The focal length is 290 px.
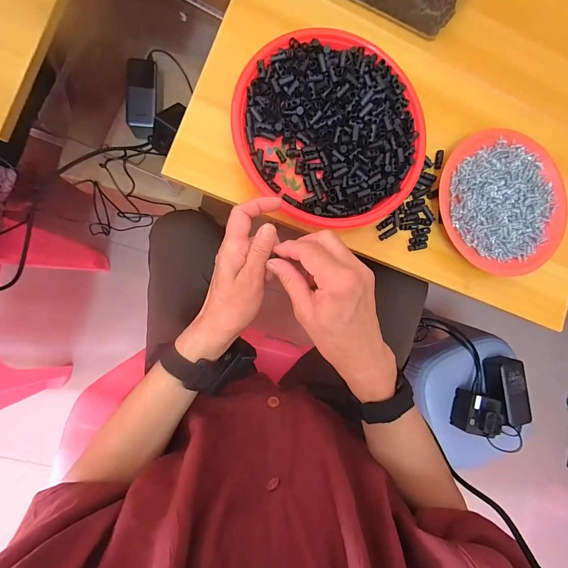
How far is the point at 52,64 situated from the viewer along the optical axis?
0.493 metres

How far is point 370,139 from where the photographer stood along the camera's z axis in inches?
13.86

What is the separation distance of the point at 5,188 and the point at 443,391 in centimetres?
87.9

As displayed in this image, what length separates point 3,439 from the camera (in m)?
0.835

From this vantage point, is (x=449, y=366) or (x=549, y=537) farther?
(x=549, y=537)

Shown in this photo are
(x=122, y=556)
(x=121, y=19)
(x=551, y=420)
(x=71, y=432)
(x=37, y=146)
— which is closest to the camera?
(x=122, y=556)

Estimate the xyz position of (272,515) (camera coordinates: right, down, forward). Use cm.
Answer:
(-0.9, 18.7, 23.8)

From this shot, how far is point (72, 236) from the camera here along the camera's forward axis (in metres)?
0.733

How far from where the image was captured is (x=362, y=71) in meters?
0.353

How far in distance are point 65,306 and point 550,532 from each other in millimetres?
2091

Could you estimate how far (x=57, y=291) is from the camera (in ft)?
3.030

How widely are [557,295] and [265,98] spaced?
49.8 centimetres

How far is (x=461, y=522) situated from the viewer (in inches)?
9.82

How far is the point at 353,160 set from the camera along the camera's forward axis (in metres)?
0.362

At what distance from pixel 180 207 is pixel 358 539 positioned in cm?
62.4

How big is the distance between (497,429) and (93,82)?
1.024 metres

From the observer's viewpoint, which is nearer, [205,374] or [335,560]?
[335,560]

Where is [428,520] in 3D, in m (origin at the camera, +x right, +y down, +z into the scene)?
(0.129, 0.210, 0.262)

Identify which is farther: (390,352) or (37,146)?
(37,146)

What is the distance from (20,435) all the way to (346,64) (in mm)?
1233

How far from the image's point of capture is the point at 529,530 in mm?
1292

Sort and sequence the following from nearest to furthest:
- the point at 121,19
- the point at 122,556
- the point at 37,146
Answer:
the point at 122,556, the point at 121,19, the point at 37,146

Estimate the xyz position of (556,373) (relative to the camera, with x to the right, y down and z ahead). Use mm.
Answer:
(1032, 339, 1118)
